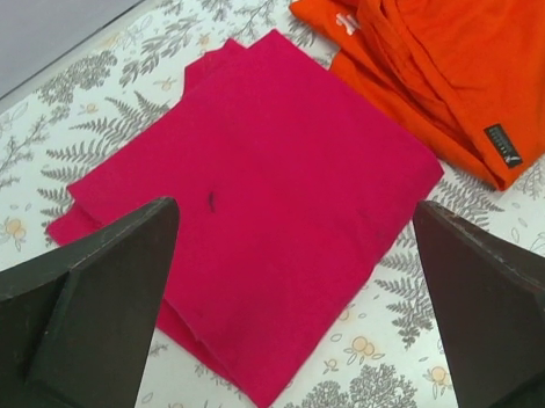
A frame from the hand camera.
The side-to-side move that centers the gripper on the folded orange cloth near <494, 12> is 18cm right.
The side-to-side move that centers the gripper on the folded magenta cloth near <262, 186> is 3cm left.
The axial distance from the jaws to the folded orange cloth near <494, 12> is 29cm.
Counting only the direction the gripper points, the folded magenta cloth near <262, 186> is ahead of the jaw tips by 14cm.
